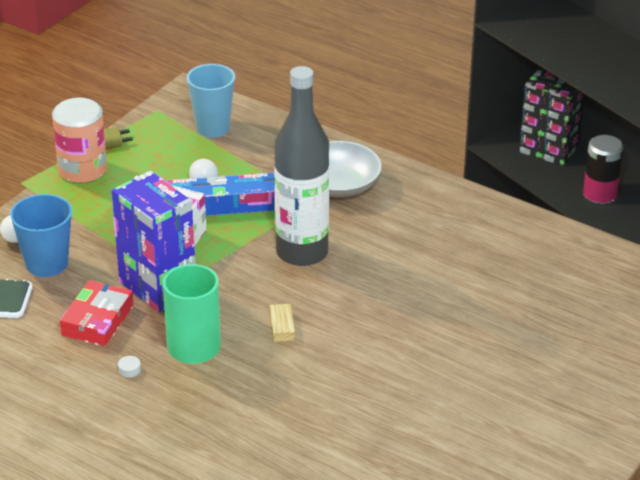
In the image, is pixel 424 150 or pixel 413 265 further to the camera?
pixel 424 150

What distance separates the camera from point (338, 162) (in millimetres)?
2716

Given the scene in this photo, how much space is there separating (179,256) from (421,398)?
0.387m

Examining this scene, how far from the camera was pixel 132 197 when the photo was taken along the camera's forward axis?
2.386 m

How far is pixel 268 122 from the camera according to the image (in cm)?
281.8

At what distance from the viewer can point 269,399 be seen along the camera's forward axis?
7.585 feet

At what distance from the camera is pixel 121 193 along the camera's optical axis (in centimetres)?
239.3

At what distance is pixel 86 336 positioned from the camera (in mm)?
2393

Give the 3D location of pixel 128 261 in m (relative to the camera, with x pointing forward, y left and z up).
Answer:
(2.451, 0.264, -0.030)

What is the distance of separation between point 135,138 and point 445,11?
197.0 centimetres

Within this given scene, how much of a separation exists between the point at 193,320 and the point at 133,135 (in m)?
0.553

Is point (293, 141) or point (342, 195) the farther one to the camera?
point (342, 195)

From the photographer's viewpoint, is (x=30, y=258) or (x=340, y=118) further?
(x=340, y=118)

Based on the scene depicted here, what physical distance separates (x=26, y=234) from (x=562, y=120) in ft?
4.532

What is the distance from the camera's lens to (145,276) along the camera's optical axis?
243.1 centimetres

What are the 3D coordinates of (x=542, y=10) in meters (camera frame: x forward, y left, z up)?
(3.470, -0.434, 0.448)

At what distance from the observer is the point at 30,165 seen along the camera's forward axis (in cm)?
405.4
